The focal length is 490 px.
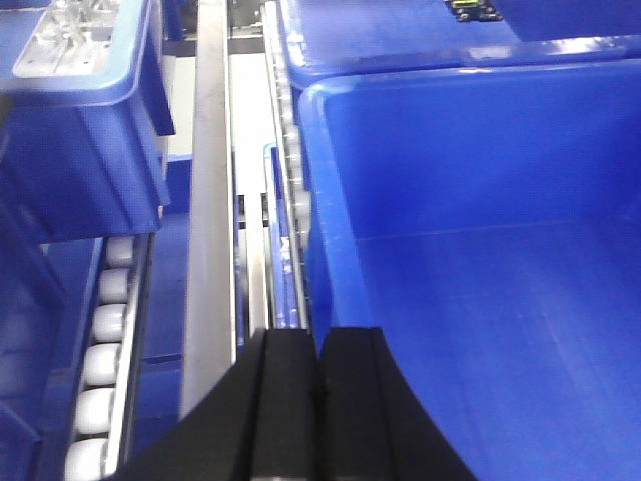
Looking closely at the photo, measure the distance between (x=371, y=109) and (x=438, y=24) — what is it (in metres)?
0.44

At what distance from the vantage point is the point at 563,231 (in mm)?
473

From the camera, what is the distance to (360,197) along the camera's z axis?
1.372 feet

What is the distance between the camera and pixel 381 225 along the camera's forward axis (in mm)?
452

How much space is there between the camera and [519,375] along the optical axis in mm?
376

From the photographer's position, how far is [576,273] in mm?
442

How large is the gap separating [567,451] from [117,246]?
1.346 feet

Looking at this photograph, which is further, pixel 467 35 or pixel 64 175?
pixel 467 35

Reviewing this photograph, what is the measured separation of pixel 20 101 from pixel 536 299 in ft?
1.38

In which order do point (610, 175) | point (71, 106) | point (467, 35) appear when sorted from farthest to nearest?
point (467, 35) > point (610, 175) > point (71, 106)

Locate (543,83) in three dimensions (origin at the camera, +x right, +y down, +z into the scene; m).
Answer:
(0.173, -0.098, 0.367)

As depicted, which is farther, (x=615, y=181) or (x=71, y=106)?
(x=615, y=181)

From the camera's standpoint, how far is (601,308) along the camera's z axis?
417 mm

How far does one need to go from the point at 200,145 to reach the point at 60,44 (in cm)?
16.2

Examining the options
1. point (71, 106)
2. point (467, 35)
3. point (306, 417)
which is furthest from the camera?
point (467, 35)

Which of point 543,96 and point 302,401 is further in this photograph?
point 543,96

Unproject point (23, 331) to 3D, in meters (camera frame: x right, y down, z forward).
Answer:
(-0.205, 0.082, 0.363)

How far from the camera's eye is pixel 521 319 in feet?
1.34

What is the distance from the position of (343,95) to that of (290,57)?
0.06m

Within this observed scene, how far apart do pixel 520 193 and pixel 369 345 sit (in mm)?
386

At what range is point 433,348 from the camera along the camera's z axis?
389mm

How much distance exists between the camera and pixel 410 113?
36.5 centimetres

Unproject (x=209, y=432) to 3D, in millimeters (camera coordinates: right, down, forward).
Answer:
(-15, 33, 78)
